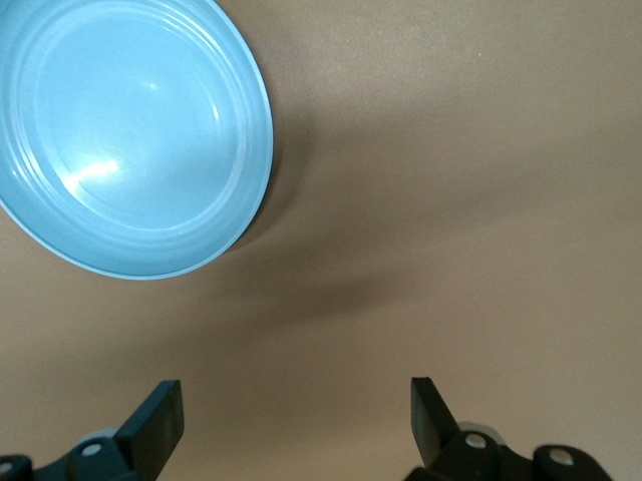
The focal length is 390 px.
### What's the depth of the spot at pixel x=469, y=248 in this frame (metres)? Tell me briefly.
In camera coordinates, the spot at pixel x=469, y=248 has a depth of 0.272m.

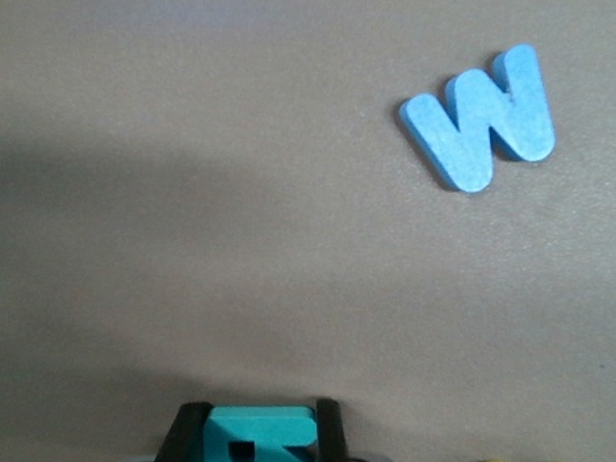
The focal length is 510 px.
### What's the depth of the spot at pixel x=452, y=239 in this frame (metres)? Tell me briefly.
In camera coordinates, the spot at pixel x=452, y=239 has a depth of 0.153m.

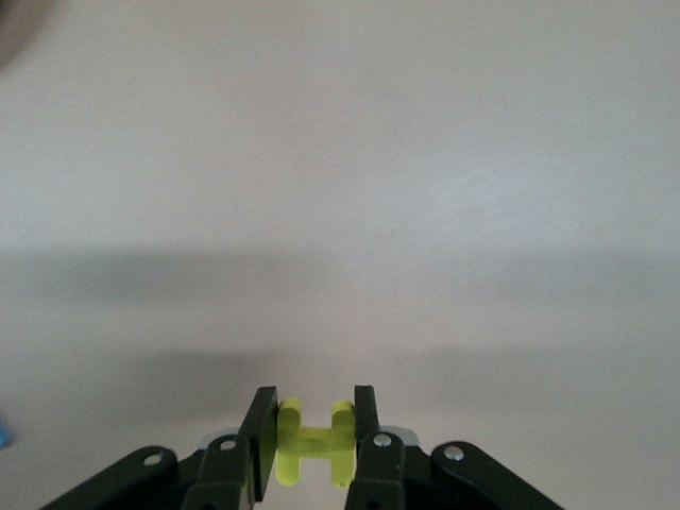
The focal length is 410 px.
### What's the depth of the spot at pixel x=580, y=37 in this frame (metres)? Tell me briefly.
In camera coordinates, the spot at pixel x=580, y=37 has a depth of 0.257m.

